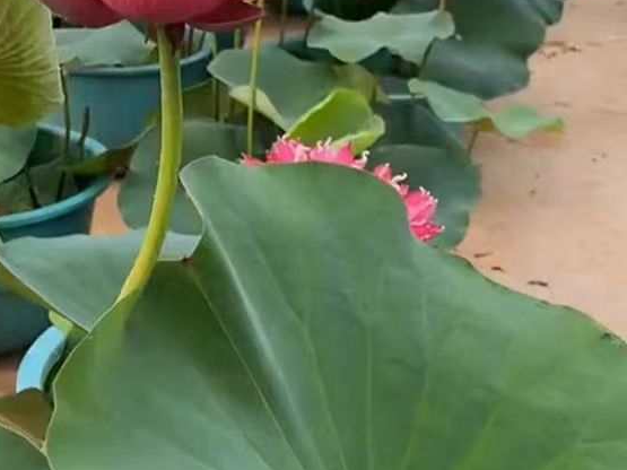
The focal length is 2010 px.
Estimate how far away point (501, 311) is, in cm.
106.7
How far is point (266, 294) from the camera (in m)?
1.044
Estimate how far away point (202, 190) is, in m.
1.054
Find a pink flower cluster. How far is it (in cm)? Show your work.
Location: (346, 158)
Opposite edges: (276, 142), (441, 226)
Apparent span = √((441 - 276)² + (226 - 142)²) = 185 px
Physical span ≈ 12.0 cm
Depth = focal length × physical span / apparent span = 2010 × 12.0 / 185 = 130.4 cm
